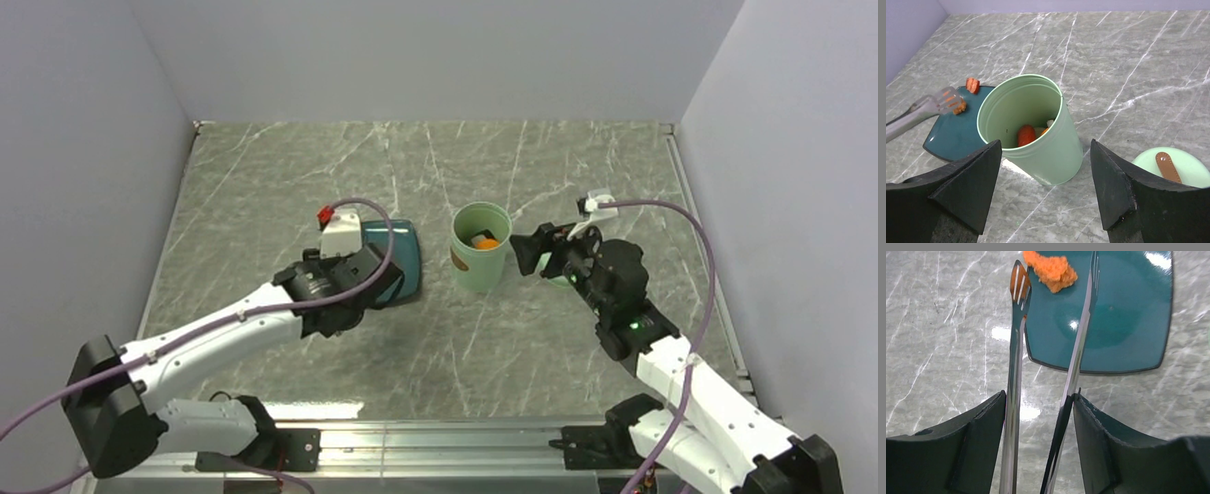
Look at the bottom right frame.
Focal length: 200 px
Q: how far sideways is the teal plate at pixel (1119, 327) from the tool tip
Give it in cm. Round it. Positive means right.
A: +10
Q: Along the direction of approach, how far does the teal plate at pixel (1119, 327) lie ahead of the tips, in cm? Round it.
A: 13
